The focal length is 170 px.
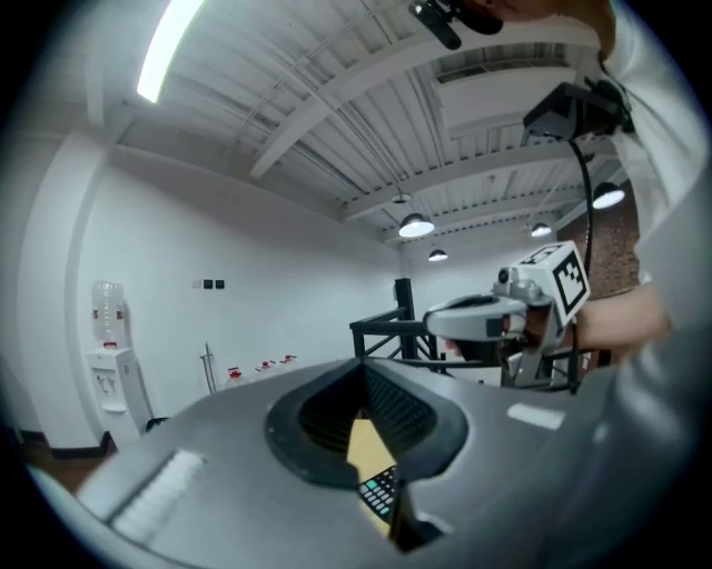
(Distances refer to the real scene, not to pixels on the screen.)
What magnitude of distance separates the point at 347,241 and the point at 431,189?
5.957 feet

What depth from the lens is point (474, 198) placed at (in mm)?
3126

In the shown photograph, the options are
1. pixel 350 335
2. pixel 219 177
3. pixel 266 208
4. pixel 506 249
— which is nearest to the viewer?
pixel 219 177

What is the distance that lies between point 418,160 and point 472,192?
1.736 metres

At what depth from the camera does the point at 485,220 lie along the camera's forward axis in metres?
4.455

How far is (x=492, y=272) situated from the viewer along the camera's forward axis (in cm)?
462.2

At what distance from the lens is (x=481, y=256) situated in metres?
4.848

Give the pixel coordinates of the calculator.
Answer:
(381, 489)

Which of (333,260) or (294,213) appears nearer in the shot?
(294,213)

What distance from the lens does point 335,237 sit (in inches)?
119.28

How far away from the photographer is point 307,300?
91.74 inches

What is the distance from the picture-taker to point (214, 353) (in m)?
1.246

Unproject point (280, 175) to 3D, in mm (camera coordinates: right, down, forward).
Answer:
(-1075, -1493, 2034)

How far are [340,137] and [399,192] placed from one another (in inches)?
41.57

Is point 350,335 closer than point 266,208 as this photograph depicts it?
No

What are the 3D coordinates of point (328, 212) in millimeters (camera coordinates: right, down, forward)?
(-505, -1207, 2854)

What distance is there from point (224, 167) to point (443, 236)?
614.8 cm

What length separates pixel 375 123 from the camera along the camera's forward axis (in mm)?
1458
